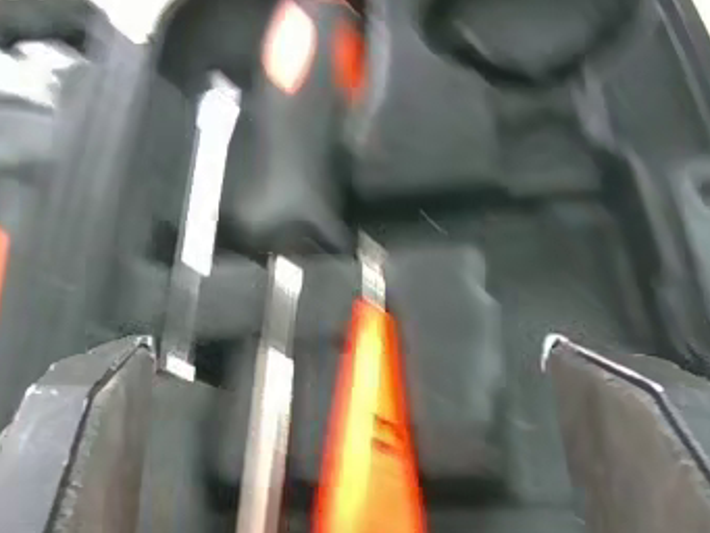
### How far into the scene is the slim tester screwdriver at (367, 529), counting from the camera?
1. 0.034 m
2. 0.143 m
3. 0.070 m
2

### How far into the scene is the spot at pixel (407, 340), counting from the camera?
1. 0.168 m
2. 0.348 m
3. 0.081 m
1

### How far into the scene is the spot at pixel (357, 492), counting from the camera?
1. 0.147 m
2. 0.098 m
1

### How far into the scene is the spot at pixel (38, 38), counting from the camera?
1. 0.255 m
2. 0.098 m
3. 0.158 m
1

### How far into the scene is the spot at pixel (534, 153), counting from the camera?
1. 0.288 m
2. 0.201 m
2

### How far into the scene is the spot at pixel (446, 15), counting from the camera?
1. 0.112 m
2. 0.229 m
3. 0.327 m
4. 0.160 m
2

